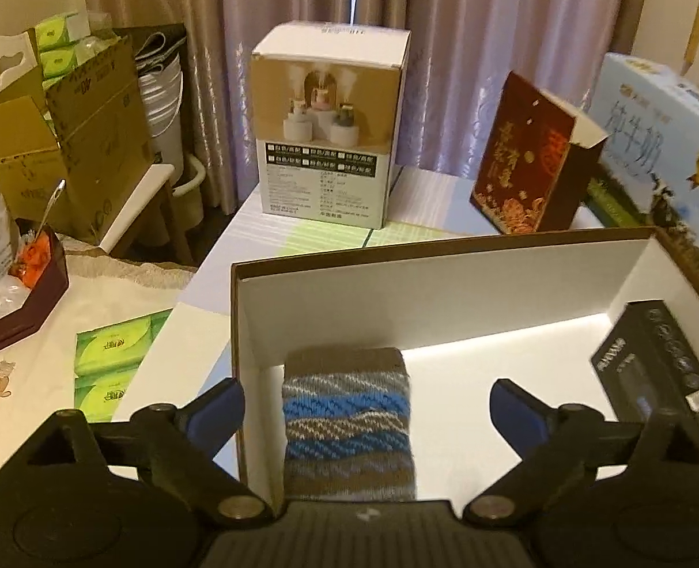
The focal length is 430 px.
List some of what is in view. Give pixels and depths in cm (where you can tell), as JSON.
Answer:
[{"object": "cream cloth", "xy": [4, 432]}, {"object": "dark hexagonal tin", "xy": [15, 300], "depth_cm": 63.7}]

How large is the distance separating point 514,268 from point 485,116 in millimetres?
1079

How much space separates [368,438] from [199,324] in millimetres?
182

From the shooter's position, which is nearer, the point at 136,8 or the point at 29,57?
the point at 29,57

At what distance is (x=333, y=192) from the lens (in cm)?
42.4

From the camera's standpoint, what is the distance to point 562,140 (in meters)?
0.326

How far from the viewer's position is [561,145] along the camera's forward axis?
1.086 ft

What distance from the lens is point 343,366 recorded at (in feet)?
1.009

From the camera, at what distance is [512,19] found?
3.117 ft

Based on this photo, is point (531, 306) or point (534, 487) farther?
point (531, 306)

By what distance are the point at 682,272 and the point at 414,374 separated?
0.786ft

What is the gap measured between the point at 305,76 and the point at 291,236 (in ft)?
0.544

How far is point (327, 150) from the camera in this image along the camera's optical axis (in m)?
0.388

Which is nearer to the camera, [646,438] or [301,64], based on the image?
[646,438]

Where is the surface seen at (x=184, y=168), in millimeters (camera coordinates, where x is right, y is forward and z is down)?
(-595, 1428, -412)

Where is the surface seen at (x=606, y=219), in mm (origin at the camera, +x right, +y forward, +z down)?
(321, 466, -81)

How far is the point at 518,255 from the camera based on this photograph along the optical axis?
0.286 metres

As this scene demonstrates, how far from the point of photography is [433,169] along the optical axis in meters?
1.424
